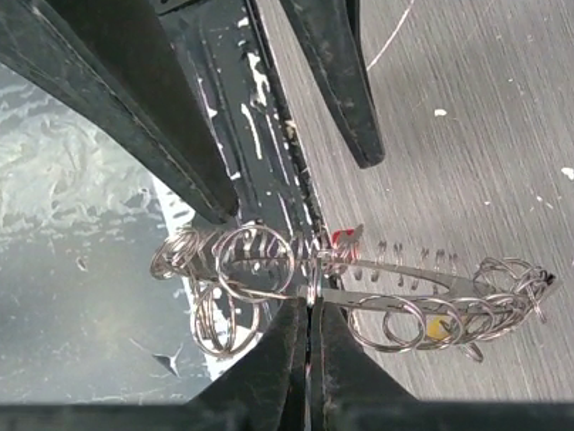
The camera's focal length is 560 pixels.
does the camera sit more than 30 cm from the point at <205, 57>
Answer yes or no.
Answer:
yes
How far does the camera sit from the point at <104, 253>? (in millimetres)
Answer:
Approximately 518 mm.
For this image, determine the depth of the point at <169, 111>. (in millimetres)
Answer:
123 mm.
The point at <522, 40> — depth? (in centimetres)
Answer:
Roughly 41.9 cm from the viewpoint.
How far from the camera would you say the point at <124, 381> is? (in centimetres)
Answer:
It's 51.0 cm away.
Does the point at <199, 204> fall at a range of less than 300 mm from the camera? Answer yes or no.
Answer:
yes
